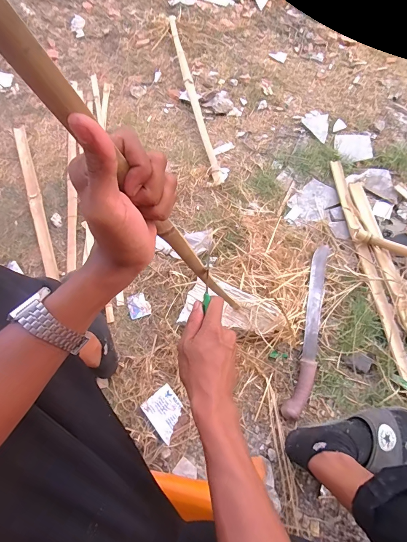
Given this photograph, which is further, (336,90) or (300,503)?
(336,90)

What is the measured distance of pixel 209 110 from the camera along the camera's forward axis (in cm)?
103.2

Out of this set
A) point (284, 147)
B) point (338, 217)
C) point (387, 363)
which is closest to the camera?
point (387, 363)

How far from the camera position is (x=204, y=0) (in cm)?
122.2

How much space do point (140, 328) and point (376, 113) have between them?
98.7 centimetres

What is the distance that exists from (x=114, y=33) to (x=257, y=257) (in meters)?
1.06

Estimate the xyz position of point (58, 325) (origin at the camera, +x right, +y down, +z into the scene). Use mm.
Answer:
(-109, 41, 236)

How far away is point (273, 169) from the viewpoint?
925 millimetres

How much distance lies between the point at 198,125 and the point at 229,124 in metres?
0.11

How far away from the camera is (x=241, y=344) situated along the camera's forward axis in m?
0.71

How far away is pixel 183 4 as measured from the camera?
47.30 inches

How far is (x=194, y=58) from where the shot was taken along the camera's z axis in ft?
3.68

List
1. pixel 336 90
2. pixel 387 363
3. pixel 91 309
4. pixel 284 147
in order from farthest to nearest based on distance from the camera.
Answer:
1. pixel 336 90
2. pixel 284 147
3. pixel 387 363
4. pixel 91 309

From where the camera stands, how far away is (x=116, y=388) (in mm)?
682

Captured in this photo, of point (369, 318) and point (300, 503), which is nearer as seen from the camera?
point (300, 503)

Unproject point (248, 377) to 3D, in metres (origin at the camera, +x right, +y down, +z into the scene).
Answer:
(0.099, 0.234, 0.690)

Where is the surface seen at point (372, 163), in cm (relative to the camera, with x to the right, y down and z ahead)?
(49.5, -31.7, 91.9)

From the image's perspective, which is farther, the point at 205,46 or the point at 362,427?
the point at 205,46

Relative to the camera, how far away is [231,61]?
1128mm

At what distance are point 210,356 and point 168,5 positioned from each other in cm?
142.8

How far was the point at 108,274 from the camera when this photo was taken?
23.8cm

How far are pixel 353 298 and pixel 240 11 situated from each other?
3.885 feet

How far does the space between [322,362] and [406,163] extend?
0.65m
